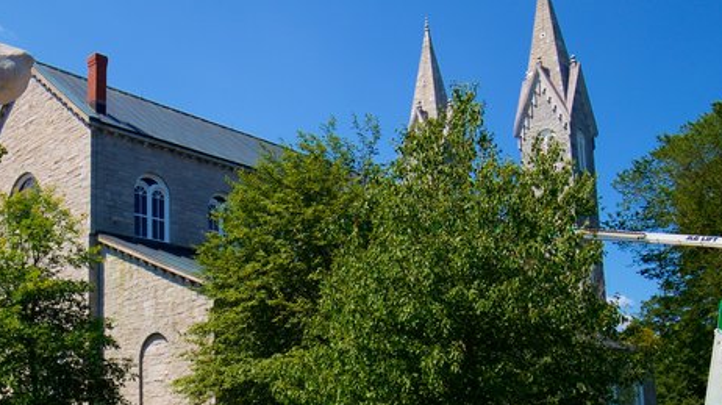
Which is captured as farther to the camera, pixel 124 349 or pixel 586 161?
pixel 586 161

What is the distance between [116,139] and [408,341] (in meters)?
20.9

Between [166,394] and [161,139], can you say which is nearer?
[166,394]

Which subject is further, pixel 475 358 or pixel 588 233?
pixel 588 233

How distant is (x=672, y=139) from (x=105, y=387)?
1425 inches

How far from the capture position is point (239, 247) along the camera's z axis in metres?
23.2

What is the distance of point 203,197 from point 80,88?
24.3ft

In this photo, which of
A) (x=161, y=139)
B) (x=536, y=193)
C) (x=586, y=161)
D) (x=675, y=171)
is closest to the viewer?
(x=536, y=193)

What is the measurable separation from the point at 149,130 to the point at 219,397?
16.7 meters

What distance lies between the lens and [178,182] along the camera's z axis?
1350 inches

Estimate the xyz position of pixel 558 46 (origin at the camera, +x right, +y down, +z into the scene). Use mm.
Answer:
(14612, -11549, 65238)

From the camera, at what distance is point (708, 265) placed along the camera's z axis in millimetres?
42111

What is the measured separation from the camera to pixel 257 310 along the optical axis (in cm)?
2142

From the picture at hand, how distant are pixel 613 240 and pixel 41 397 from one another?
24.2 metres

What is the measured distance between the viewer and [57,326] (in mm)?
21159

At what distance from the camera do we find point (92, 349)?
20847mm

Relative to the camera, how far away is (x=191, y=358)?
2289 centimetres

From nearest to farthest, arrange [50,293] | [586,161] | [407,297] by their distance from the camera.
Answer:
[407,297], [50,293], [586,161]

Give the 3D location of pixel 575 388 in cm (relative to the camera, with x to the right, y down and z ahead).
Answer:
(387, 343, 1511)

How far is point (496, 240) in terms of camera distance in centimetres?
1524

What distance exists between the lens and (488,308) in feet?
46.3

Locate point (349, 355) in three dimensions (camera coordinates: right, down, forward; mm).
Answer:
(-242, 2851, 14934)

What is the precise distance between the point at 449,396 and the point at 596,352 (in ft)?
9.68
